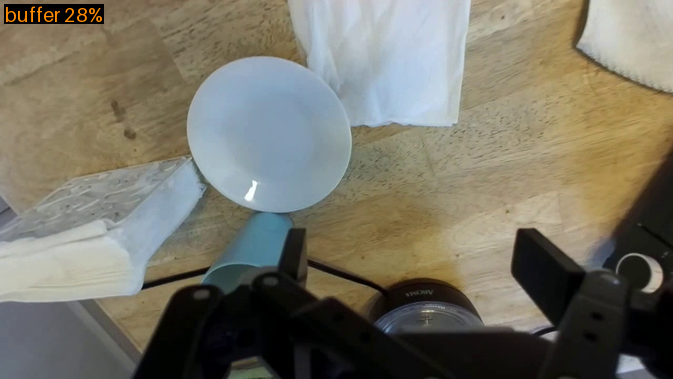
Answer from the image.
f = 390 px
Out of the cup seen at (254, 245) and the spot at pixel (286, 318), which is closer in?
The spot at pixel (286, 318)
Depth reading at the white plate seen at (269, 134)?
40.2 centimeters
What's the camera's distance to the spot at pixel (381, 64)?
36.7 centimeters
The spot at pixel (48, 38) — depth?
36.8 centimeters
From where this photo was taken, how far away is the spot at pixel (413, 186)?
43.3 centimeters
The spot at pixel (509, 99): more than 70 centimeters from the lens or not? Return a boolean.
False
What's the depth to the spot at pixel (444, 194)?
43.6 centimeters
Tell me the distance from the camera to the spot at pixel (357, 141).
41.0 centimeters
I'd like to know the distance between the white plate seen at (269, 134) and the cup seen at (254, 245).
11.8 centimeters
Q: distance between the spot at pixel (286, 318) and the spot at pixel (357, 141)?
32.6 centimeters
